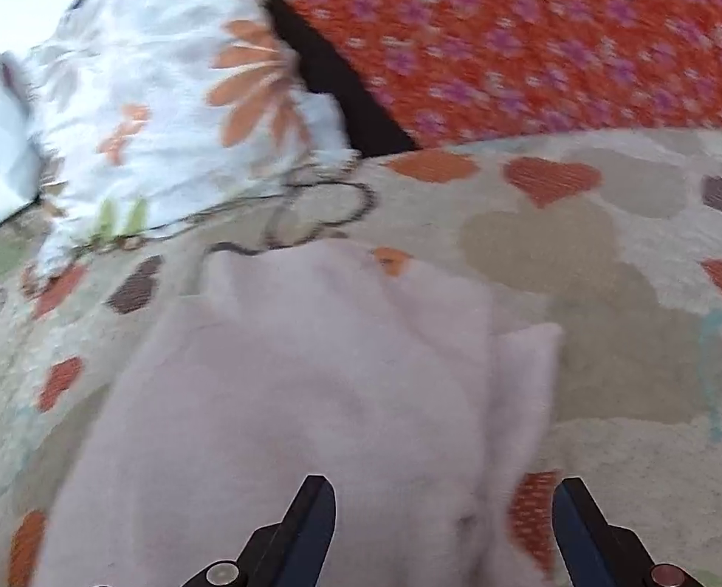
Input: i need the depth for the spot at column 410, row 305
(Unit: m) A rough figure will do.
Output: 0.25 m.
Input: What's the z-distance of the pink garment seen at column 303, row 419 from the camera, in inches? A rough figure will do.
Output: 7 in.
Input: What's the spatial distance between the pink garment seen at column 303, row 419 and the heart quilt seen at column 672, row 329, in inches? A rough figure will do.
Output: 8 in.
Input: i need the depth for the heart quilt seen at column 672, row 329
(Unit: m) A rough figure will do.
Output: 0.22 m.
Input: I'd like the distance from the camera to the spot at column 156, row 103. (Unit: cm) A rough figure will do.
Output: 43 cm.
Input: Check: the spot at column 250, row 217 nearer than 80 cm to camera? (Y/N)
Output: Y.
